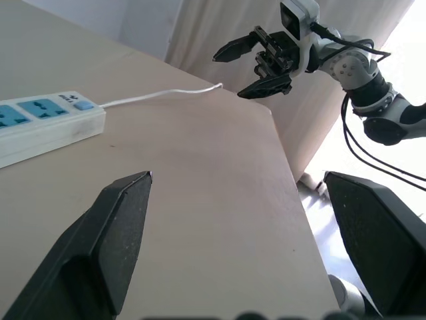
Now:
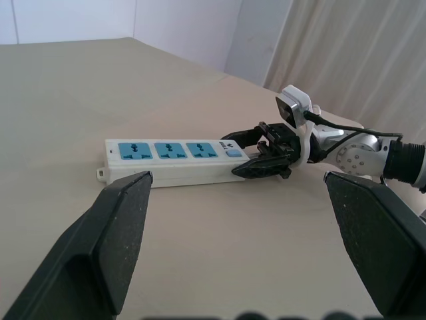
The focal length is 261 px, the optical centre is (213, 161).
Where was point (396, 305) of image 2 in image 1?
on the gripper
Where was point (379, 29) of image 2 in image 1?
[270, 12]
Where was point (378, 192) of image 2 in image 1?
on the gripper
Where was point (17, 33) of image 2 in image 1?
out of view
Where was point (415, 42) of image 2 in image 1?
hidden
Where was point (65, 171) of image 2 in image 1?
out of view
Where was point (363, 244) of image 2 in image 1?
on the gripper
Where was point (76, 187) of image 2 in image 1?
out of view
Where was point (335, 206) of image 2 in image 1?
on the gripper
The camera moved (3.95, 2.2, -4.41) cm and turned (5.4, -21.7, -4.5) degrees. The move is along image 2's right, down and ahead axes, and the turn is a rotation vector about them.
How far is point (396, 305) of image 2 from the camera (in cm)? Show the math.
In image 1: it moves with the camera, so can't triangulate
Depth by eye ≈ 6.5 cm
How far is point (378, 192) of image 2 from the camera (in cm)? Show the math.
In image 1: it moves with the camera, so can't triangulate
Depth by eye ≈ 7.4 cm
